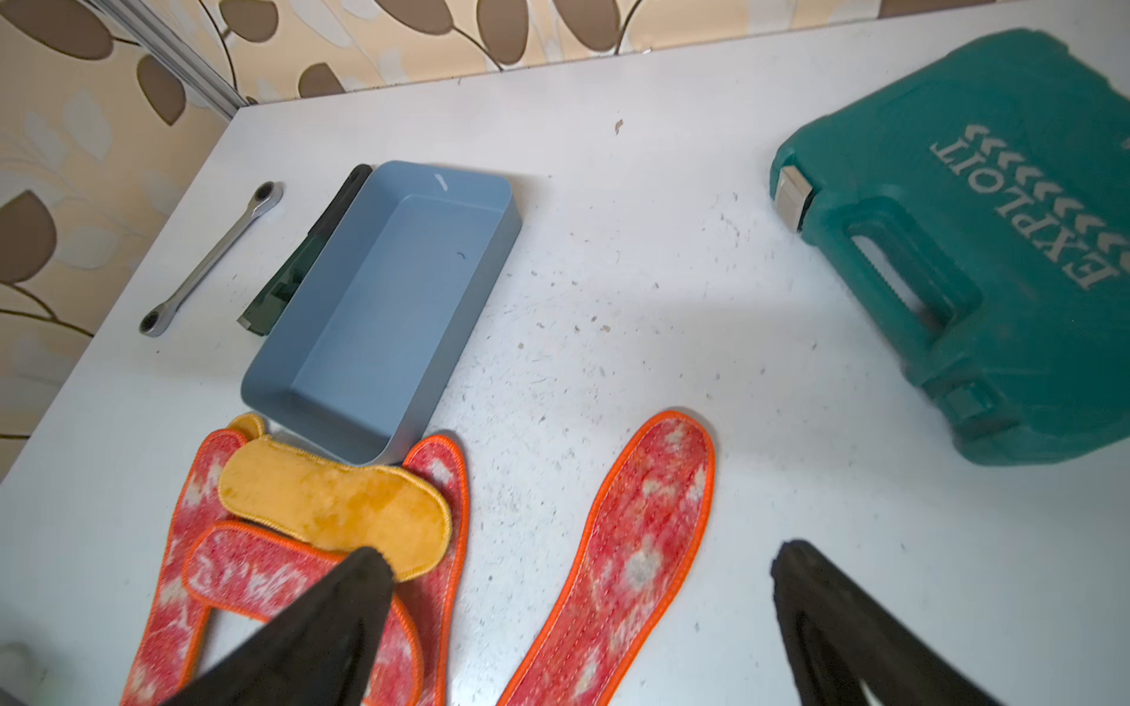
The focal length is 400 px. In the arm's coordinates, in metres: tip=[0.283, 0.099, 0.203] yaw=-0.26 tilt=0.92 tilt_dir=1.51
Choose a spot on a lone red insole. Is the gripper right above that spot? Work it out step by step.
Lone red insole: at (635, 550)
Going straight down, the gripper lands at: (647, 551)
Offset right in the image ≈ -0.007 m
Offset up in the image ≈ 0.000 m
Image right, in the arm's axes = (cos(yaw), sin(yaw)) = (cos(-0.26), sin(-0.26)) = (0.966, -0.257)
Image up, in the arm's axes = (-sin(yaw), cos(yaw)) = (0.257, 0.966)
Move = offset right · image right + offset up · image up = -0.007 · (0.966, -0.257) + 0.000 · (0.257, 0.966) = (-0.007, 0.002) m
Goal = tip + move = (0.283, 0.099) + (-0.007, 0.002) = (0.276, 0.101) m
Distance to move = √((-0.007)² + 0.002²) = 0.007 m
Lined up (within 0.02 m)? 0.007 < 0.02, so yes
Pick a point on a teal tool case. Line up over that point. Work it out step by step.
Teal tool case: at (978, 245)
Going straight down, the gripper lands at: (647, 551)
Offset right in the image ≈ 0.208 m
Offset up in the image ≈ 0.155 m
Image right, in the arm's axes = (cos(yaw), sin(yaw)) = (cos(-0.26), sin(-0.26)) = (0.966, -0.257)
Image up, in the arm's axes = (-sin(yaw), cos(yaw)) = (0.257, 0.966)
Move = offset right · image right + offset up · image up = 0.208 · (0.966, -0.257) + 0.155 · (0.257, 0.966) = (0.241, 0.096) m
Goal = tip + move = (0.283, 0.099) + (0.241, 0.096) = (0.524, 0.195) m
Distance to move = √(0.241² + 0.096²) = 0.259 m
Lined up already (within 0.02 m)? 0.259 ≥ 0.02, so no
